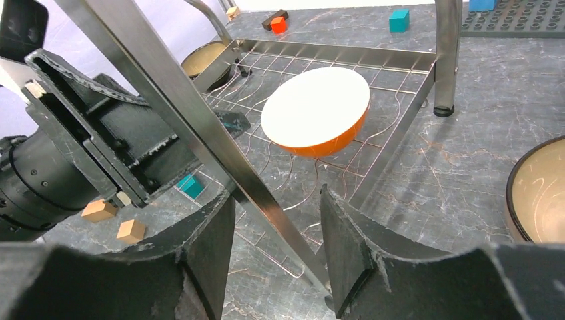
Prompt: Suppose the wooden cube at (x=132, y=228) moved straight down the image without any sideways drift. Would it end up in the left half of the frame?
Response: Yes.

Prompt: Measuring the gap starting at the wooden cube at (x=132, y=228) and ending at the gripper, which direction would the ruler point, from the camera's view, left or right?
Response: Right.

